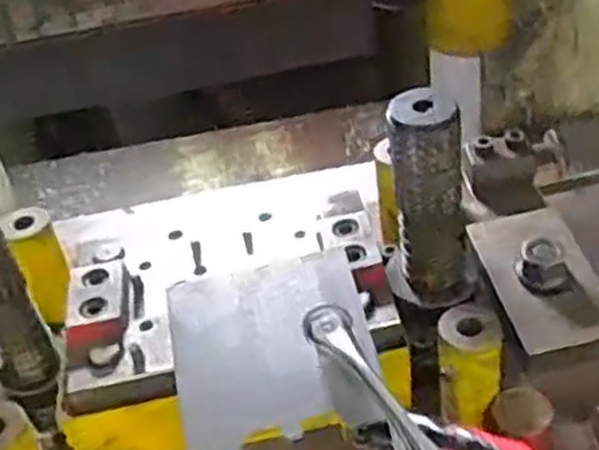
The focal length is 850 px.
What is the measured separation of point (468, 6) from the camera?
14.83 inches

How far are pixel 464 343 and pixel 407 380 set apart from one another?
0.235 feet

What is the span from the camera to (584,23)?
0.998 meters

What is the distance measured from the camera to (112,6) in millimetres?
394

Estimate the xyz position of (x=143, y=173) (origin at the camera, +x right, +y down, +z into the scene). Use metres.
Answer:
(-0.263, -0.086, 1.458)

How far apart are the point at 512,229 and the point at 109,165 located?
94.0 cm

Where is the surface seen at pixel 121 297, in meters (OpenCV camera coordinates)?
(-0.124, 0.051, 0.601)

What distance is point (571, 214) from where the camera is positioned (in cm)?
98.9

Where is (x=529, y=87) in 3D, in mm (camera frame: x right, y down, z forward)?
(285, -170, 1038)

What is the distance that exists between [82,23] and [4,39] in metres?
0.037

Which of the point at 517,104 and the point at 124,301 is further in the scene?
the point at 517,104

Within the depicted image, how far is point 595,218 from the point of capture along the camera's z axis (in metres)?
0.985

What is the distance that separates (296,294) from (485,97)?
1.934ft

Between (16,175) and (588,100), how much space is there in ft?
3.120

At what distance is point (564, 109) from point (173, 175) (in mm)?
668

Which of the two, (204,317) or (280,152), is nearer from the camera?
(204,317)

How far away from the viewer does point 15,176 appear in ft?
4.835

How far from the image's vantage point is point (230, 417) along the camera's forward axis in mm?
491

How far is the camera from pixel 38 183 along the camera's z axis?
1.457 meters

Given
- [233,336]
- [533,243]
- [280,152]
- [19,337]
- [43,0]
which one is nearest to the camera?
[43,0]

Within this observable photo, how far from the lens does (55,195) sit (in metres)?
1.416

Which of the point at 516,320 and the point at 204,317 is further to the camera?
the point at 516,320

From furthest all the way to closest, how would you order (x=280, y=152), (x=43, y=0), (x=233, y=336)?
(x=280, y=152) > (x=233, y=336) > (x=43, y=0)
